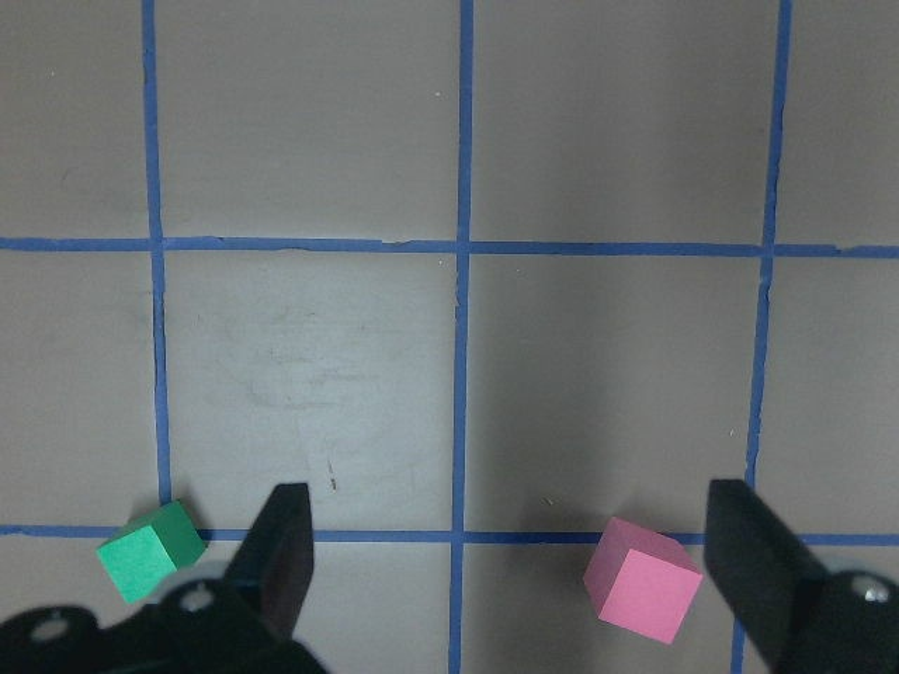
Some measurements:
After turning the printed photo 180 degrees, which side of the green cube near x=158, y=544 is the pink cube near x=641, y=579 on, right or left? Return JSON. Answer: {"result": "left"}
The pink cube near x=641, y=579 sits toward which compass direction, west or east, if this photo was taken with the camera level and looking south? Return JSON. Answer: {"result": "west"}
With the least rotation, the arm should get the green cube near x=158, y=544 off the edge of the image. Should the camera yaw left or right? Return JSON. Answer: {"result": "right"}
